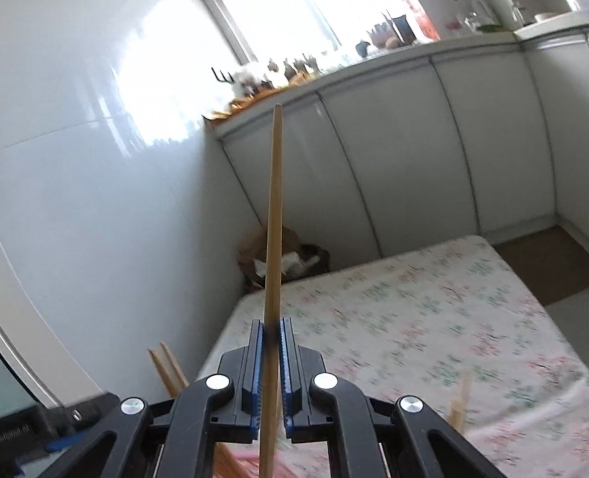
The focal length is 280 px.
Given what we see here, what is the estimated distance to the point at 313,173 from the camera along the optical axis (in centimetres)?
92.7

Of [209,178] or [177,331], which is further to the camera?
[209,178]

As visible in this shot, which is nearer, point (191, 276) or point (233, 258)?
point (191, 276)

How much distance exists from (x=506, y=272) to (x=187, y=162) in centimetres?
83.7

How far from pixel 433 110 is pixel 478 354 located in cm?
75.3

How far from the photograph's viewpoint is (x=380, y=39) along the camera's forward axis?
1.052m

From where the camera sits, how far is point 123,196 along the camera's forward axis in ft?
1.710

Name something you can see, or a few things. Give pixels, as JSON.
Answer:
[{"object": "single chopstick", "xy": [272, 216]}]

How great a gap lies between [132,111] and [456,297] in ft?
2.756

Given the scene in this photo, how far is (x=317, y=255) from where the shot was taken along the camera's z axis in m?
0.786

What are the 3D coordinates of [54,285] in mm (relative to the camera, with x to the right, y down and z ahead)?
(-403, 69, 327)

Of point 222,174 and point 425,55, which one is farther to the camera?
point 222,174

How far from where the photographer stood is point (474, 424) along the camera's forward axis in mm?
196

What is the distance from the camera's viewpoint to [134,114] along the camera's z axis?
0.593 metres

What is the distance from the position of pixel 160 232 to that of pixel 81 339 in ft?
1.061

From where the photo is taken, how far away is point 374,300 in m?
0.464

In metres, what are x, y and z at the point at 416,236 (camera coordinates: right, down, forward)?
(0.442, -0.016, 0.930)

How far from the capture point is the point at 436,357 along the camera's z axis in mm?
305
